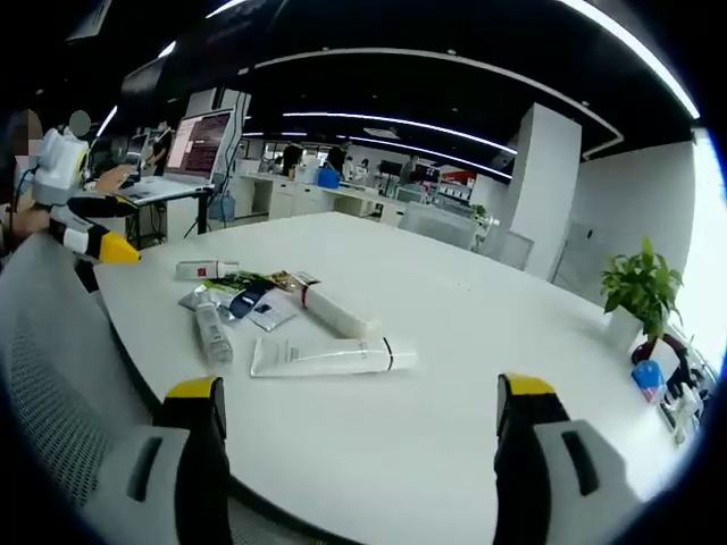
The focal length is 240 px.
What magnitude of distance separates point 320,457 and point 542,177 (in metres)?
2.88

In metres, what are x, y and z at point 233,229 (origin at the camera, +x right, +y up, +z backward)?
(-0.385, 0.128, -0.644)

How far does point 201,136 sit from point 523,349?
39.14 inches

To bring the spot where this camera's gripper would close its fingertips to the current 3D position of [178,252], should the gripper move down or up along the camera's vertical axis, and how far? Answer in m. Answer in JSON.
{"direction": "up", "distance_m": 0.100}

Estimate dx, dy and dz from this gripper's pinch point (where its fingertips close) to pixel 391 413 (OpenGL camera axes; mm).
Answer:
(19, -88, -83)

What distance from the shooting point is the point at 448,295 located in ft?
1.71

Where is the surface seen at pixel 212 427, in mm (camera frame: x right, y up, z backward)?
(-52, -55, -59)

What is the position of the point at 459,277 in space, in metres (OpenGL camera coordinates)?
(0.289, -0.016, -0.663)

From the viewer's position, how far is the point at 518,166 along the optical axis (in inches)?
85.92

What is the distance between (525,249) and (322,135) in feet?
18.04

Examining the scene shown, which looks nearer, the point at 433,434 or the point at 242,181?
the point at 433,434

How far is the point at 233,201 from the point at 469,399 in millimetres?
3824

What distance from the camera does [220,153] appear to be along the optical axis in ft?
1.73

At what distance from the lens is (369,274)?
1.793ft

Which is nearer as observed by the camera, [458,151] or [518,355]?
[518,355]

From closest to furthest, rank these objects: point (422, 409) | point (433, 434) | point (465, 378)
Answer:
point (433, 434) → point (422, 409) → point (465, 378)

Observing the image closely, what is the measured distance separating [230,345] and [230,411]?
73mm

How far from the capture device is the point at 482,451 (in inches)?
6.61

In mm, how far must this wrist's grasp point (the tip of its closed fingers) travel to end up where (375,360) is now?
134

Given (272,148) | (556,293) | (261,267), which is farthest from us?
(272,148)

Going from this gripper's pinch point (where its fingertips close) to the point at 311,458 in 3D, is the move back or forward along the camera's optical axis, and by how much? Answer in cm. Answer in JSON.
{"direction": "forward", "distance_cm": 2.2}

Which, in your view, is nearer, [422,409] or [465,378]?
[422,409]

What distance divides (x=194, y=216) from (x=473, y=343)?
222.3 centimetres

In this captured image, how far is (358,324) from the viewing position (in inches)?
11.82

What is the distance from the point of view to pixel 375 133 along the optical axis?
5.02 meters

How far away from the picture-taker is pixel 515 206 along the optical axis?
2183mm

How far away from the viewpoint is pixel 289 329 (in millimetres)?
304
